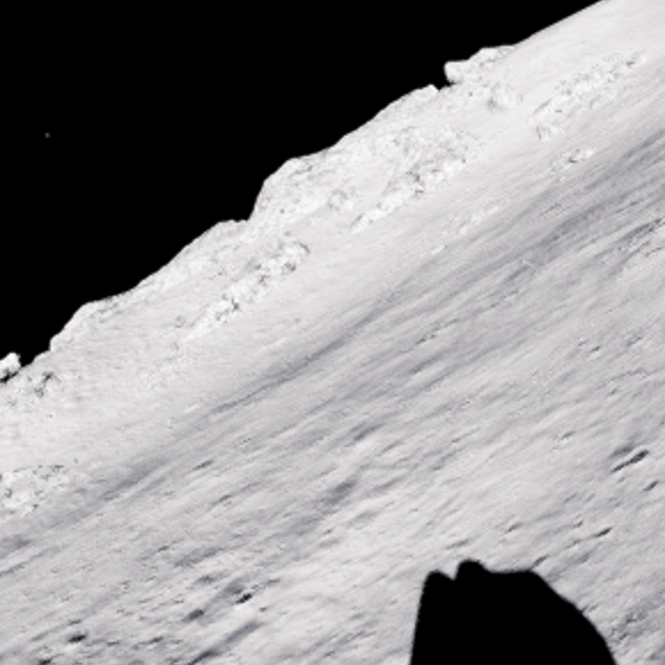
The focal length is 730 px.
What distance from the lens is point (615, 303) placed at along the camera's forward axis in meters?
20.9

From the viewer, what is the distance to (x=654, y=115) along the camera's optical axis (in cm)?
4744

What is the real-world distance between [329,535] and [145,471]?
20.2 meters

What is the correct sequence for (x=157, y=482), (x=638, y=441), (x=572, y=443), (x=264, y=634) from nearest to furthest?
1. (x=638, y=441)
2. (x=572, y=443)
3. (x=264, y=634)
4. (x=157, y=482)

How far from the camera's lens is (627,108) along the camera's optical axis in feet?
170

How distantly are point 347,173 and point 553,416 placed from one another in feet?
195

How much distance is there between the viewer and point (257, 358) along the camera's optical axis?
49460 millimetres

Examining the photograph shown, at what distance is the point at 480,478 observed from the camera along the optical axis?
58.9 ft

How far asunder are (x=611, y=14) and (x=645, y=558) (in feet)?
239

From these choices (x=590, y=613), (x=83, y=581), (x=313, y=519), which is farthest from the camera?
(x=83, y=581)

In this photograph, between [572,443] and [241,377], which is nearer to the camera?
[572,443]

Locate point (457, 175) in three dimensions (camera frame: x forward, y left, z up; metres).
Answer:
(60.54, -10.77, 13.42)

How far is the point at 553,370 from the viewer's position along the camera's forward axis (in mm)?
20214

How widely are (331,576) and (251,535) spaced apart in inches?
211

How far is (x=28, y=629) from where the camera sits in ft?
86.2

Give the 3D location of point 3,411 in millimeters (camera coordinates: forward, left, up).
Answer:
(57643, 23525, -5494)

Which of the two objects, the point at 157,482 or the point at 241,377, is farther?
the point at 241,377

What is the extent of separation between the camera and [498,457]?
18.2 m

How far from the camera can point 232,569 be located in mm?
21947

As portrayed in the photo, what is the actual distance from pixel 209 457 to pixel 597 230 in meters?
19.2

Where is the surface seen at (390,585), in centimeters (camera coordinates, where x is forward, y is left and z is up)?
(1655, -139, -552)

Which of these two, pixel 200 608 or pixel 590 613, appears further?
pixel 200 608

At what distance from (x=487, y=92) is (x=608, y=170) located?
3281 centimetres
